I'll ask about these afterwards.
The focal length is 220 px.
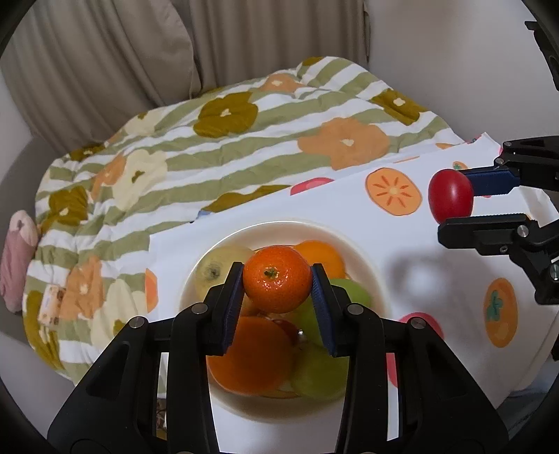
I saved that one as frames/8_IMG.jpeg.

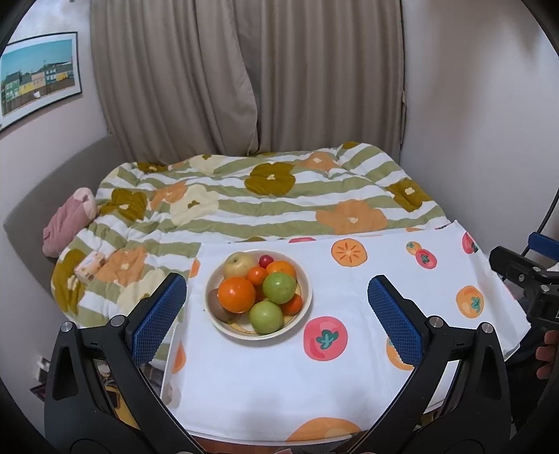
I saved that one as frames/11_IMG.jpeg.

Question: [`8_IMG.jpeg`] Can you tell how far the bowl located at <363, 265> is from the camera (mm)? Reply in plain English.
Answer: The range from the camera to the bowl located at <363, 265> is 185mm.

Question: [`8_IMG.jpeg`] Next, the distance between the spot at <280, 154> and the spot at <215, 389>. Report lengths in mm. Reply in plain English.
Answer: Measured in 3D, the distance from the spot at <280, 154> to the spot at <215, 389> is 553mm.

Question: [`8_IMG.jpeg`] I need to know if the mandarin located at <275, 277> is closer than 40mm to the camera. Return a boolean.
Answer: false

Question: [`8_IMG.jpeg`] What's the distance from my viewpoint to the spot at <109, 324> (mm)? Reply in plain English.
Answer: Measured from the camera, the spot at <109, 324> is 361mm away.

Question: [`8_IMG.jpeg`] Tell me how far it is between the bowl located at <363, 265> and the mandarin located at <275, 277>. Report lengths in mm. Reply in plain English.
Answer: The segment joining the bowl located at <363, 265> and the mandarin located at <275, 277> has a length of 120mm.

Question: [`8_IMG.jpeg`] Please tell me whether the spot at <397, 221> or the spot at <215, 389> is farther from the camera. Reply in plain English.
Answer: In terms of distance to the camera, between the spot at <397, 221> and the spot at <215, 389> the larger belongs to the spot at <397, 221>.

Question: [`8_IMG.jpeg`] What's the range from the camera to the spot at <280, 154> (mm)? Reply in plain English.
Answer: Relative to the camera, the spot at <280, 154> sits at a depth of 584mm.

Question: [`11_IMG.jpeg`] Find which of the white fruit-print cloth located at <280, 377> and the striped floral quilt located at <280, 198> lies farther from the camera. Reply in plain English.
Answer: Measured from the camera, the farther of the white fruit-print cloth located at <280, 377> and the striped floral quilt located at <280, 198> is the striped floral quilt.

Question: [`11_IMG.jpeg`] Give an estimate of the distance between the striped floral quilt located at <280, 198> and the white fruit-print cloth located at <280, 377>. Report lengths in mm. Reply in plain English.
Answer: Taking depth into account, the striped floral quilt located at <280, 198> and the white fruit-print cloth located at <280, 377> are 763mm apart.

